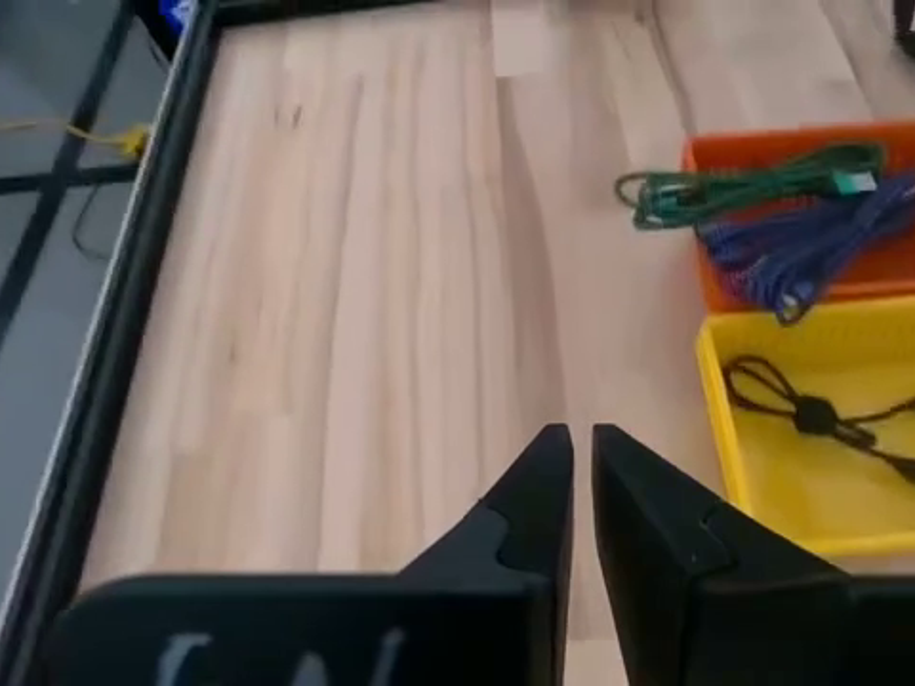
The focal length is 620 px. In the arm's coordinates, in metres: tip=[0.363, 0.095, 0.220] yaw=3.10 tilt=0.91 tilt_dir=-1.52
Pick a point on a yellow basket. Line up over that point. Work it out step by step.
Yellow basket: at (874, 351)
Where the gripper would land: (609, 632)
Offset right in the picture: about 0.150 m
Offset up in the picture: about 0.128 m
Picture right, in the arm's axes = (cos(yaw), sin(yaw)) = (cos(3.10), sin(3.10)) = (-0.999, 0.042)
Picture up, in the arm's axes = (-sin(yaw), cos(yaw)) = (-0.042, -0.999)
Move = offset right * picture right + offset up * picture up = 0.150 * (-0.999, 0.042) + 0.128 * (-0.042, -0.999) = (-0.155, -0.122) m
Target = tip + move = (0.363, 0.095) + (-0.155, -0.122) = (0.208, -0.027) m
Length of the move = sqrt((-0.155)^2 + (-0.122)^2) = 0.197 m
Lined up before moving (within 0.02 m)? 0.197 >= 0.02, so no
